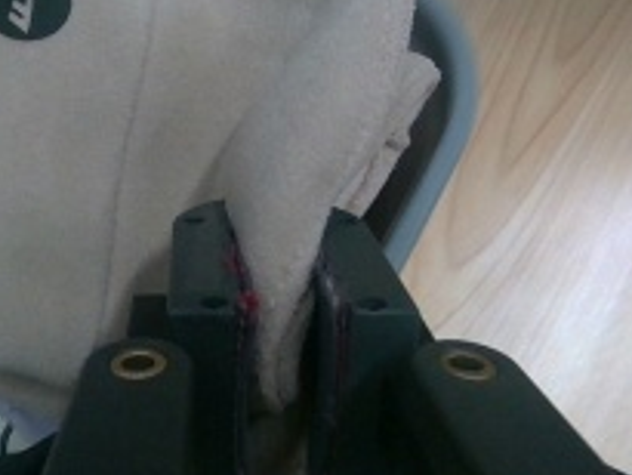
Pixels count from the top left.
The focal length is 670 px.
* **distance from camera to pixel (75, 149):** 135 millimeters.
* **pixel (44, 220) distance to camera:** 130 millimeters.
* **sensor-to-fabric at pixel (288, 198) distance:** 99 millimeters.
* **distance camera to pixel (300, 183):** 100 millimeters.
